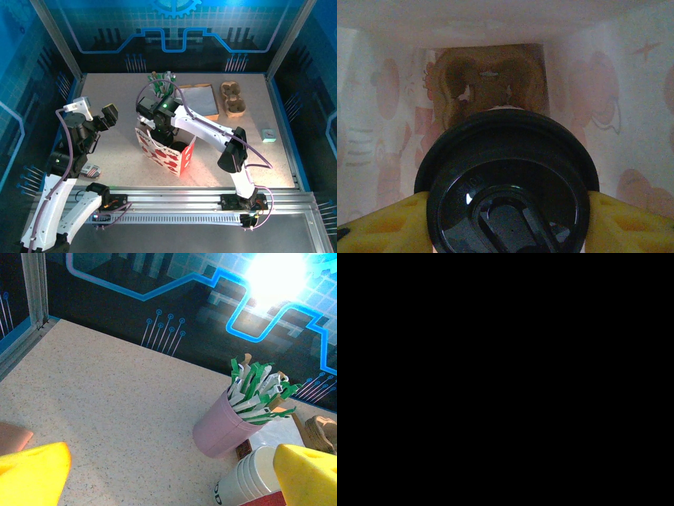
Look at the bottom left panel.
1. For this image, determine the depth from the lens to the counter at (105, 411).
46.8 cm.
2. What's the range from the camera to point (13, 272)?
47.8 cm.
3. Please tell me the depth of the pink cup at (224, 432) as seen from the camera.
41.6 cm.
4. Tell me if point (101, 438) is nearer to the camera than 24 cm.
No.
